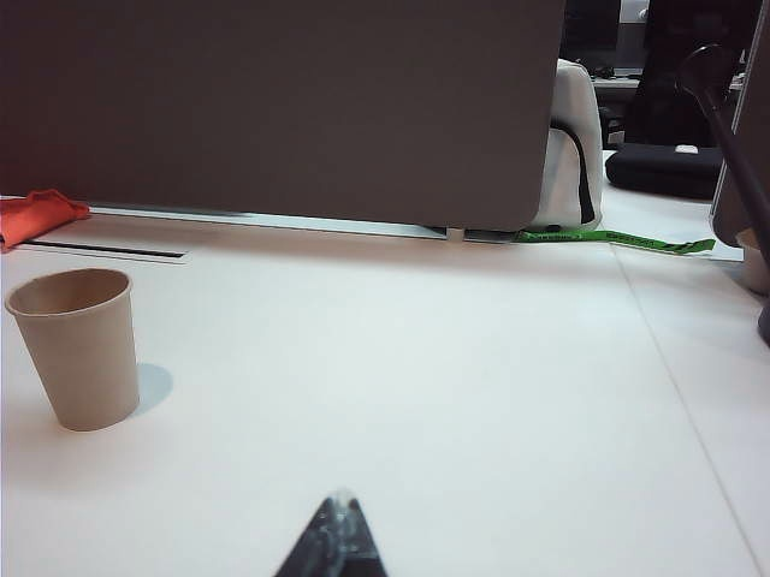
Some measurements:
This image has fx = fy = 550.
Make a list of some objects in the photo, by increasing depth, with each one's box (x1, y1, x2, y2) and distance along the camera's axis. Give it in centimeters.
- brown paper cup: [5, 269, 138, 430], 33.8 cm
- dark desk divider panel: [0, 0, 563, 231], 65.6 cm
- orange cloth: [0, 189, 89, 250], 73.1 cm
- white bag: [528, 60, 603, 230], 74.0 cm
- green lanyard: [513, 231, 716, 255], 74.1 cm

